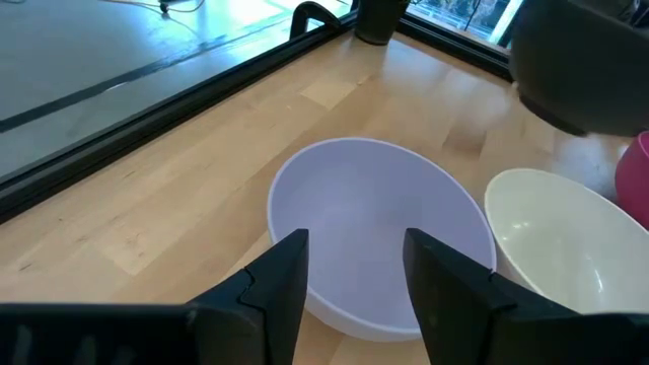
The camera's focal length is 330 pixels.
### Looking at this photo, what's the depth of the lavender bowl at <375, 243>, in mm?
Roughly 286 millimetres from the viewpoint.

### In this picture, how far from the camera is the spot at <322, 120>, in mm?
Maybe 398 millimetres.

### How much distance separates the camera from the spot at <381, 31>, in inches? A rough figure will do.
22 inches or so.

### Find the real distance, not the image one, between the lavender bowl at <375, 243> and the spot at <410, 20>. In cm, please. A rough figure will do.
That's roughly 55 centimetres.

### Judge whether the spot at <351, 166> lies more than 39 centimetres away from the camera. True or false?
False

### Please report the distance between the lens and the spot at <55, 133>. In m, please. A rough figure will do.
The camera is 1.41 metres from the spot at <55, 133>.

